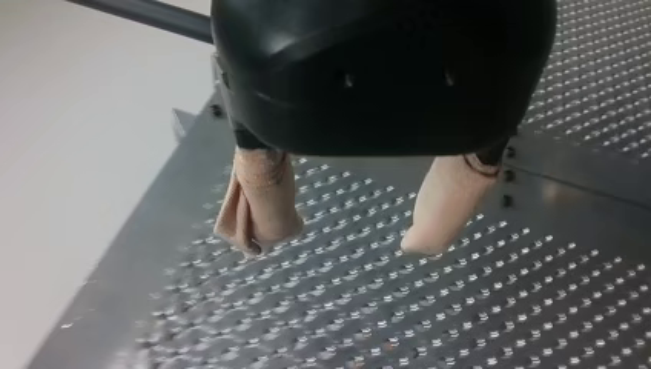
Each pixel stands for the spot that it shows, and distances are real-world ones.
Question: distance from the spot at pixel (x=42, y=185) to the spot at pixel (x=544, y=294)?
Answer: roughly 40.0 cm

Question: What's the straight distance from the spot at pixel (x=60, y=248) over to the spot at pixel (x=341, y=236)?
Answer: roughly 20.6 cm

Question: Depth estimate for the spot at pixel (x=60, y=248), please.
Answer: roughly 33.9 cm

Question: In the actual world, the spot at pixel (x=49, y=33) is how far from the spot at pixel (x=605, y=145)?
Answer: roughly 57.2 cm

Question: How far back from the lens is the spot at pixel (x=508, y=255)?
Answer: roughly 37.6 cm

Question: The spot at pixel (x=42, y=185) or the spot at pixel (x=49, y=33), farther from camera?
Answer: the spot at pixel (x=49, y=33)

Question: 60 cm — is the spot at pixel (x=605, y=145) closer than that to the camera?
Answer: yes

